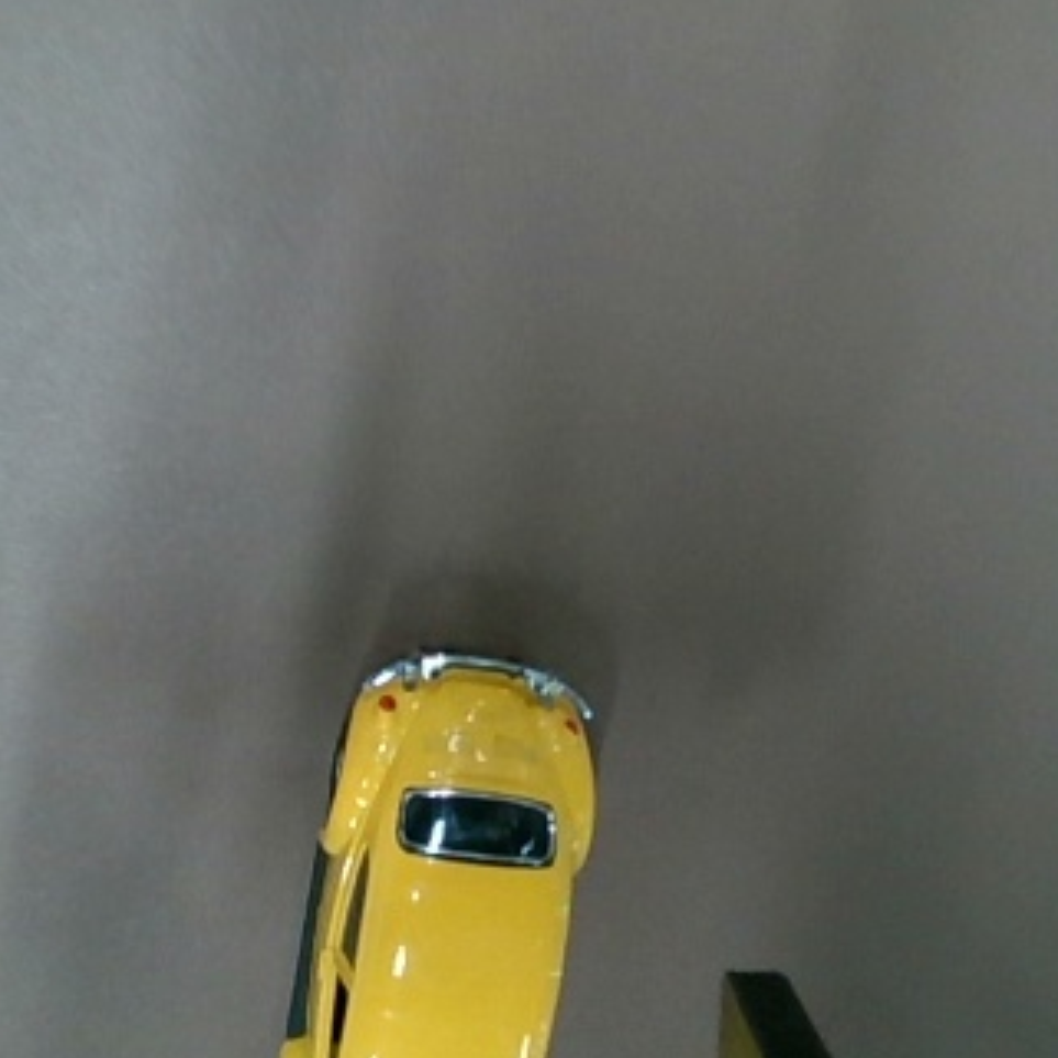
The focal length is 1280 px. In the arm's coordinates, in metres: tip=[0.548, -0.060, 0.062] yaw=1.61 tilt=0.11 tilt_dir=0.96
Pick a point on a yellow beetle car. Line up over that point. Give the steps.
Yellow beetle car: at (459, 828)
Going straight down, the gripper lands at: (340, 859)
Error right in the image ≈ 0.019 m
Error up in the image ≈ 0.007 m
Image right, in the arm's axes = (cos(yaw), sin(yaw)) = (cos(1.61), sin(1.61)) = (-0.039, 0.999)
Image up, in the arm's axes = (-sin(yaw), cos(yaw)) = (-0.999, -0.039)
Move = error right * image right + error up * image up = 0.019 * (-0.039, 0.999) + 0.007 * (-0.999, -0.039) = (-0.008, 0.019) m
New position = tip + move = (0.548, -0.060) + (-0.008, 0.019) = (0.540, -0.041) m
Length of the move = sqrt((-0.008)^2 + 0.019^2) = 0.021 m
Lined up before moving (within 0.02 m)? 0.021 >= 0.02, so no
